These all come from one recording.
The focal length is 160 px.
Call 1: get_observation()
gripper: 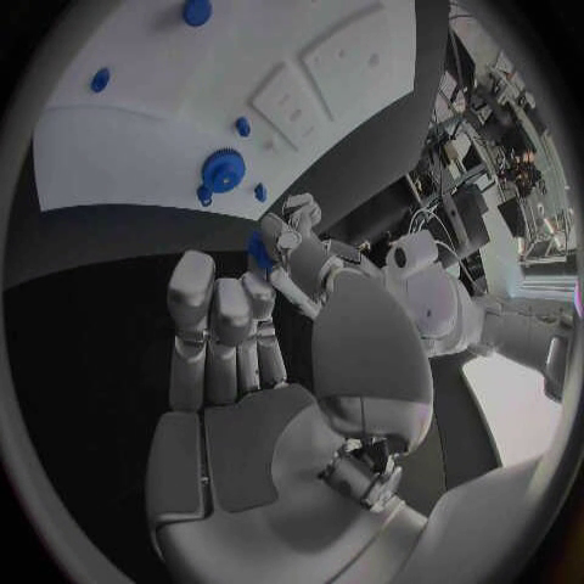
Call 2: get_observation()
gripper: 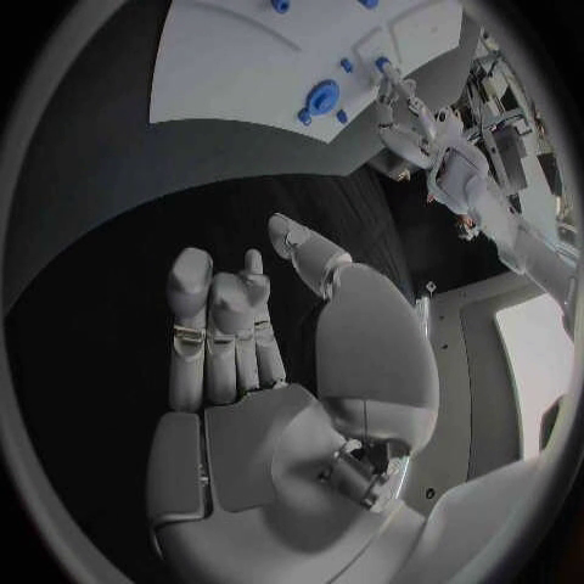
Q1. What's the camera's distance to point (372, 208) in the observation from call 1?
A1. 128.8 centimeters or so.

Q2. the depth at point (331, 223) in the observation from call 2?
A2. 134.5 centimeters, roughly.

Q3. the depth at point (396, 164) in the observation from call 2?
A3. Close to 116.6 centimeters.

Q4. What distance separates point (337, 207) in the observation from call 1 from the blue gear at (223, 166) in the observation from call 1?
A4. Straight line: 46.6 centimeters.

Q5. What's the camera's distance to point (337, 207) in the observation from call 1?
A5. 54.5 centimeters from the camera.

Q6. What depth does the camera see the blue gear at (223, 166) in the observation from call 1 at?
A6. Roughly 17.6 centimeters from the viewpoint.

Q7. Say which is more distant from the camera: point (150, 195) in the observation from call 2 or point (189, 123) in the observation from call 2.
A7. The farther one is point (150, 195) in the observation from call 2.

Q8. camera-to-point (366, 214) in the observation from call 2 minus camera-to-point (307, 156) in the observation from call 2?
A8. Close to 150.3 centimeters.

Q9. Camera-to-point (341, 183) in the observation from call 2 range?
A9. Approximately 155.4 centimeters.

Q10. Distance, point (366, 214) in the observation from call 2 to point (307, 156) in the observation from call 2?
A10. Just about 185.9 centimeters.

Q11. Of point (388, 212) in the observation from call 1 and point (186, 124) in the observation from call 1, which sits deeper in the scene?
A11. Point (388, 212) in the observation from call 1 is further away.

